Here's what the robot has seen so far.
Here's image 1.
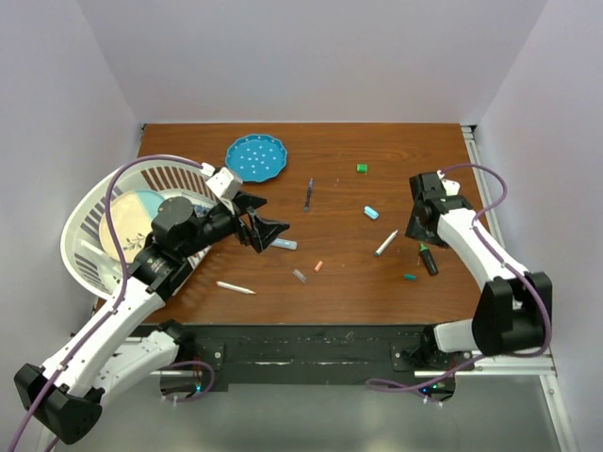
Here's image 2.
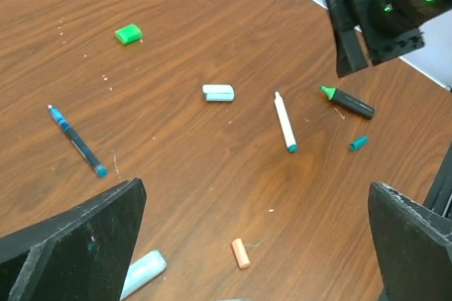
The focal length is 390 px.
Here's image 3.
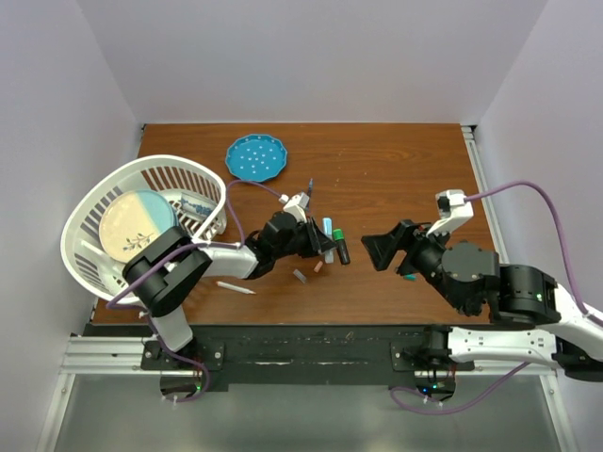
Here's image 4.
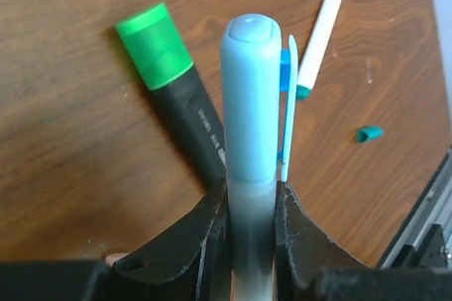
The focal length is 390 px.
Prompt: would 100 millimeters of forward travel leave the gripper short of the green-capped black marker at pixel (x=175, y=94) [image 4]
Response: no

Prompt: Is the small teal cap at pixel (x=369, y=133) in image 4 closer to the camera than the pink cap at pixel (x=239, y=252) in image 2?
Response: yes

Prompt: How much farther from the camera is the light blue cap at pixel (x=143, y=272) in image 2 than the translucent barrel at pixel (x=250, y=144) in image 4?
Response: 283 millimeters

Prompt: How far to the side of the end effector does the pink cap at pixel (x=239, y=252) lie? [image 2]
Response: 32 millimeters to the left

